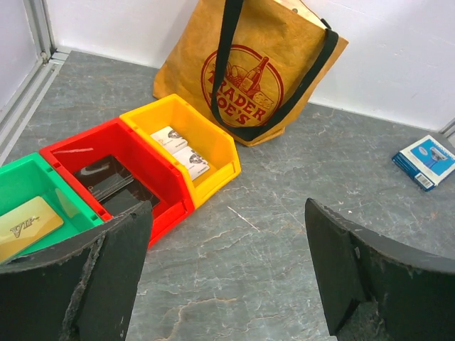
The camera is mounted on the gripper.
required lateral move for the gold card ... left
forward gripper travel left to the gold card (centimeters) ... 10.4
